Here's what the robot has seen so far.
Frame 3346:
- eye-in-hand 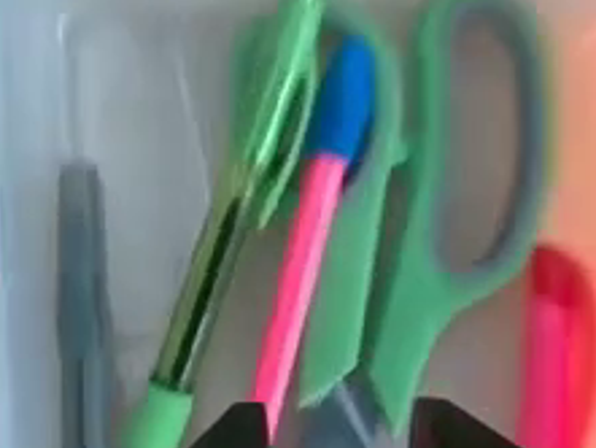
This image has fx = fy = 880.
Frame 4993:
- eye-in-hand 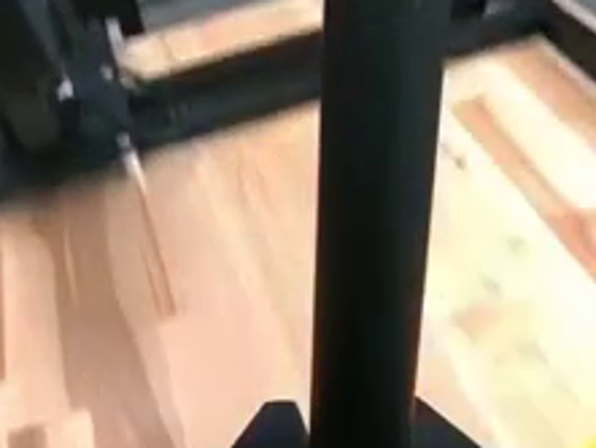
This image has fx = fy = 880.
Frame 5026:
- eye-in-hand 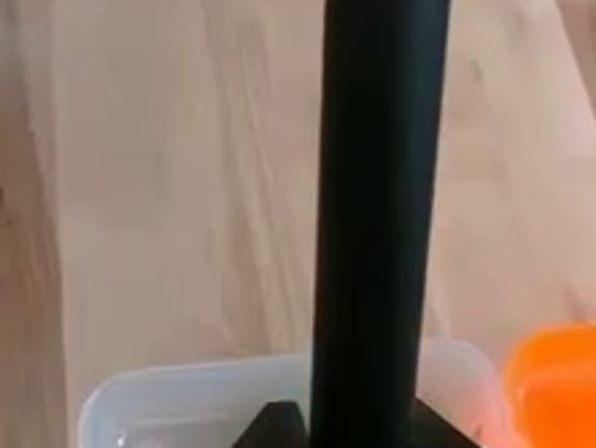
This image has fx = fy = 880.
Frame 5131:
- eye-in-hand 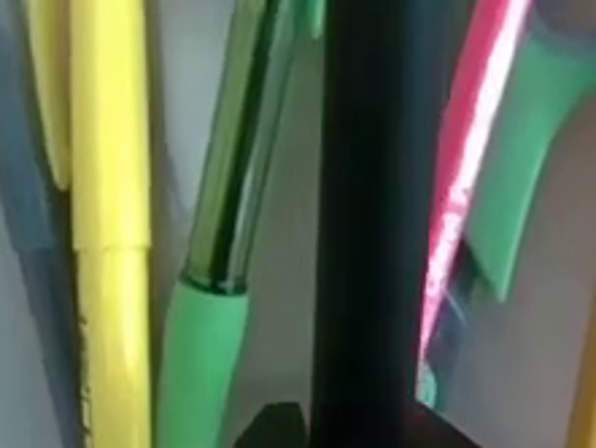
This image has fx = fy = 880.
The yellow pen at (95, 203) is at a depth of 124 millimetres.
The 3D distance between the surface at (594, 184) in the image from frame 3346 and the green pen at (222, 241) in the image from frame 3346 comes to 82 millimetres.
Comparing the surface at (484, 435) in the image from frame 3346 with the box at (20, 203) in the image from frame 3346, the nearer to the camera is the surface at (484, 435) in the image from frame 3346.
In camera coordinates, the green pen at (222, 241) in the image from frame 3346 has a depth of 185 millimetres.
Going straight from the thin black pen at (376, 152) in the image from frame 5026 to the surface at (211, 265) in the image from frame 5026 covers 250 millimetres.
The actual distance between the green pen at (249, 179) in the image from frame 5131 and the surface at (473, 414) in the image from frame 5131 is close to 51 millimetres.
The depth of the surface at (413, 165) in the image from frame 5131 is 75 millimetres.
